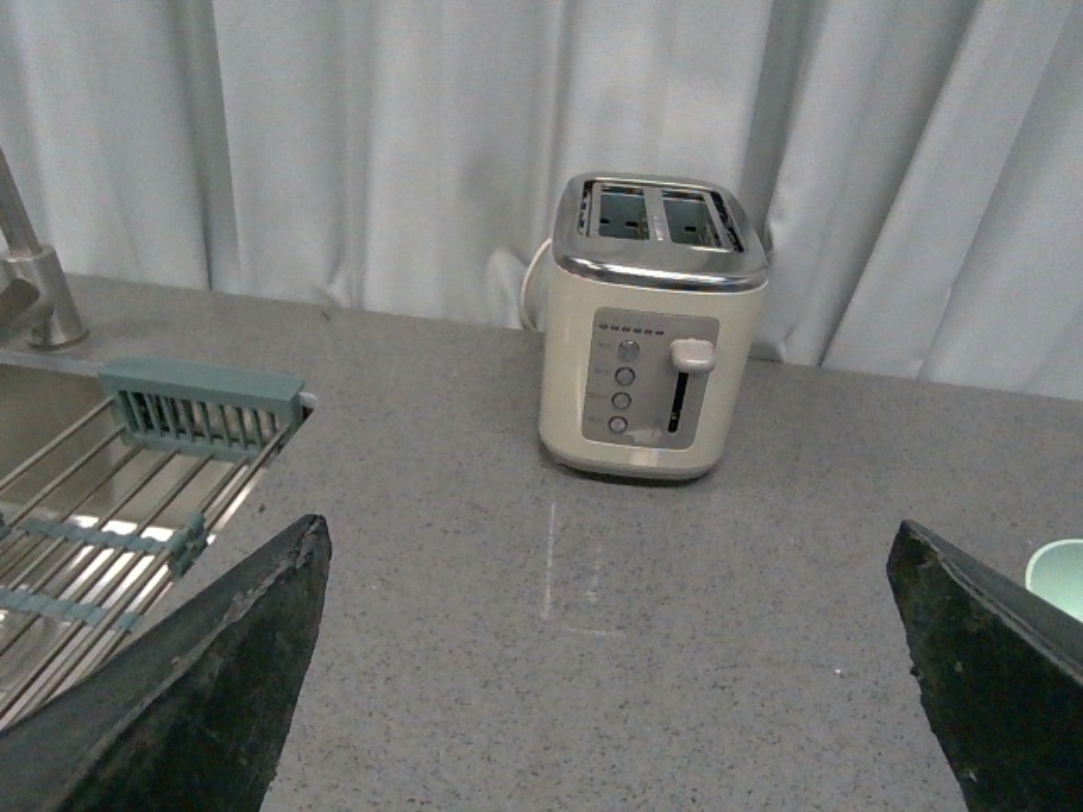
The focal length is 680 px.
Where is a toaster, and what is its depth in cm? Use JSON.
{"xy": [660, 274], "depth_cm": 43.4}
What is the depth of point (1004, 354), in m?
0.684
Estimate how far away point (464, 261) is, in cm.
72.5
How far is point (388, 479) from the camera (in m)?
0.531
